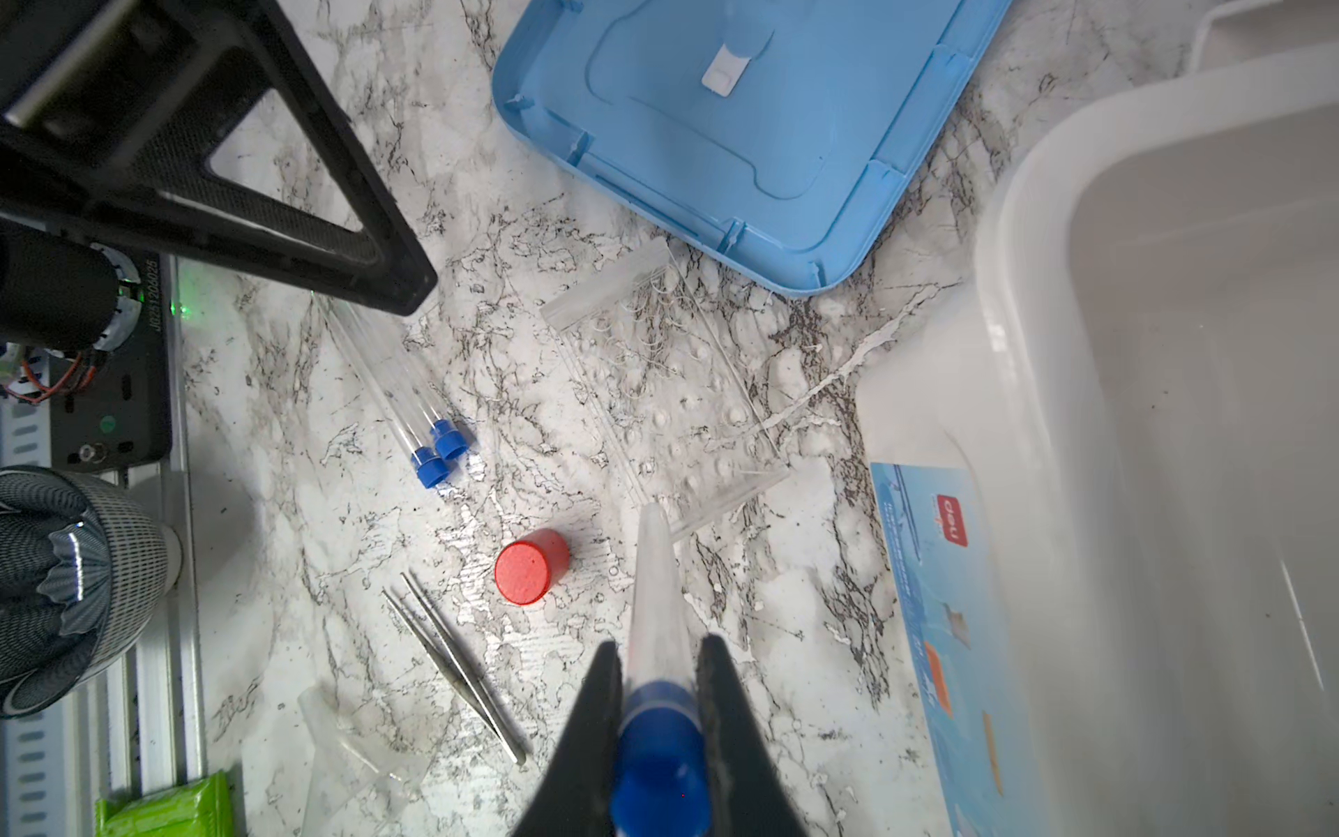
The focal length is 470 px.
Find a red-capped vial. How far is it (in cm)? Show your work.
Position in the image: (532, 565)
Endpoints: (510, 544), (551, 585)
Size in the image = √((551 - 510)² + (585 - 544)²) = 58 px
True size ≈ 2.8 cm
Distance from the camera = focal length · true size / size in the image = 470 · 2.8 / 58 = 22.7 cm
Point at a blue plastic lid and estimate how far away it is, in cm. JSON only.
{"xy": [429, 466], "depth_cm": 26.5}
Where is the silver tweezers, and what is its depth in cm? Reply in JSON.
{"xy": [453, 667], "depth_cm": 26.6}
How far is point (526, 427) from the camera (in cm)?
27.7
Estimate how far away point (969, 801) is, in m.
0.192
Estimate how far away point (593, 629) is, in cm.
26.2
